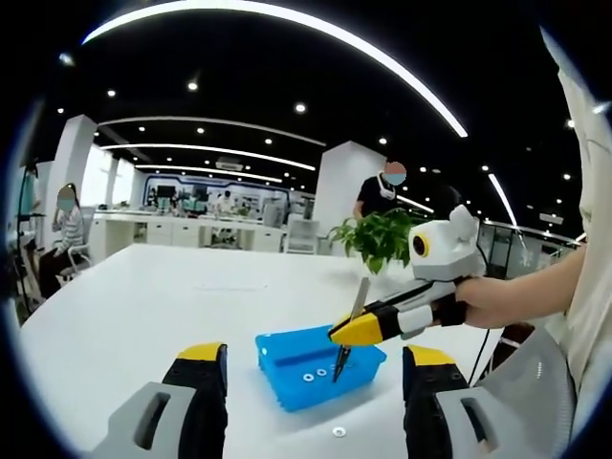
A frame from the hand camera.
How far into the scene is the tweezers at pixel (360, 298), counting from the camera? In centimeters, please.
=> approx. 19.3 centimeters
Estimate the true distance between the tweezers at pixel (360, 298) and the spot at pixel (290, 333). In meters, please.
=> approx. 0.156 meters
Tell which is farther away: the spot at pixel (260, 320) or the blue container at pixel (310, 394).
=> the spot at pixel (260, 320)
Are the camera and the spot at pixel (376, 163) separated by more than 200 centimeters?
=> yes
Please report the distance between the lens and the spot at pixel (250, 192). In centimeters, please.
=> approx. 500.8 centimeters
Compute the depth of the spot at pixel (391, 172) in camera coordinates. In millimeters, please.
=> approx. 1644 millimeters
